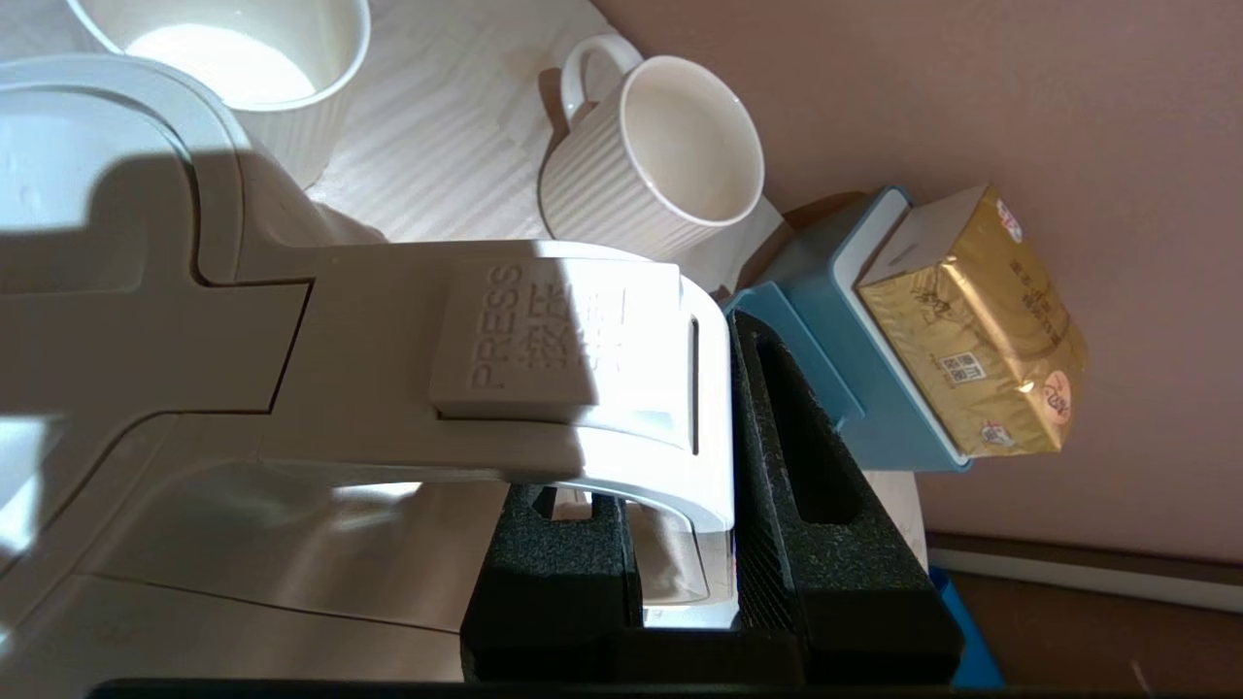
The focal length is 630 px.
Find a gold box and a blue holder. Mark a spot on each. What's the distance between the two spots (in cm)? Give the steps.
Gold box: pixel (956, 287), depth ≈ 33.4 cm
Blue holder: pixel (804, 302), depth ≈ 38.6 cm
Difference in the image plane ≈ 6.7 cm
Depth difference = 38.6 - 33.4 = 5.2 cm
Straight-line distance = √(difference in the image plane² + depth difference²) = √(6.7² + 5.2²) = 8.5 cm
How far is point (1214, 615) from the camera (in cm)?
61.1
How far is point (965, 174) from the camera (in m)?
0.391
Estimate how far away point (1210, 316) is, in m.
0.383
